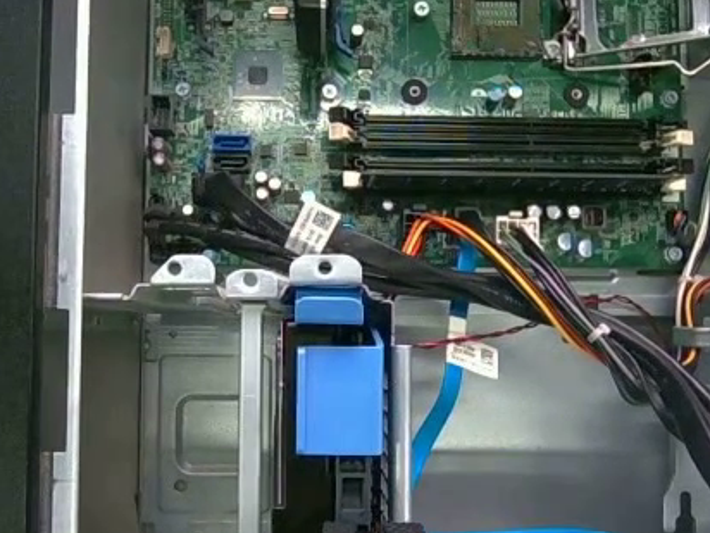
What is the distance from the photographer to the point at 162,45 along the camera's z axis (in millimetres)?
306

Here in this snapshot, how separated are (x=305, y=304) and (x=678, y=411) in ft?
0.478

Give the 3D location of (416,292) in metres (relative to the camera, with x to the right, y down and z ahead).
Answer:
(0.022, 0.010, 0.254)

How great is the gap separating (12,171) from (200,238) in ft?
0.359

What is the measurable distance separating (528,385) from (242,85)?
0.193 m

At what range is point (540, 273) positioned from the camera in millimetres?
264

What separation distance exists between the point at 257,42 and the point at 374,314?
0.188 m

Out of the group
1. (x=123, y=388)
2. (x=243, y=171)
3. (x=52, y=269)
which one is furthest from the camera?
(x=243, y=171)

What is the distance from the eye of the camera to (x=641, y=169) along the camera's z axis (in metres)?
0.306

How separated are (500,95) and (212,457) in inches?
8.25

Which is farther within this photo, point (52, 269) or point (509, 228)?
point (509, 228)

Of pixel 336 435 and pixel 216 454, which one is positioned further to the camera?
pixel 216 454

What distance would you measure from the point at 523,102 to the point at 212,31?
14.5 centimetres

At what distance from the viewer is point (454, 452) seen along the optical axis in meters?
0.321

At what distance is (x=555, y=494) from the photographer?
32.2 centimetres

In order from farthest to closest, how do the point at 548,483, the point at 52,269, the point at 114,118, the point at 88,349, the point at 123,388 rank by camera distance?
the point at 548,483 > the point at 123,388 > the point at 114,118 > the point at 88,349 > the point at 52,269

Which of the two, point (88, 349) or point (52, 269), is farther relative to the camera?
point (88, 349)

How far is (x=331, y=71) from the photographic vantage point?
315 mm

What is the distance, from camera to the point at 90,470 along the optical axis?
220mm

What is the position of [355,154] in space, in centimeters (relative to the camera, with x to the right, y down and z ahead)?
(0.0, -4.9, 30.4)

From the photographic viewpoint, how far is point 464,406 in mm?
323

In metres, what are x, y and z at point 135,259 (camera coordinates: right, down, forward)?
(-0.091, -0.003, 0.280)

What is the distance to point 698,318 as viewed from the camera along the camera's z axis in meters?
0.295
